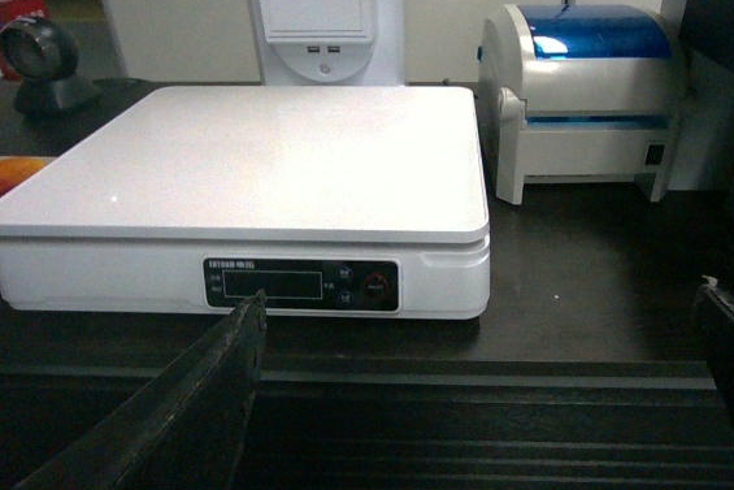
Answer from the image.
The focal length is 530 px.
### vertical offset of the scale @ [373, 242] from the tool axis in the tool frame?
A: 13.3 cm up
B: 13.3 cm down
B

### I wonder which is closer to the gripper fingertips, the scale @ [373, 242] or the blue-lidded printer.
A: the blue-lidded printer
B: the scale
B

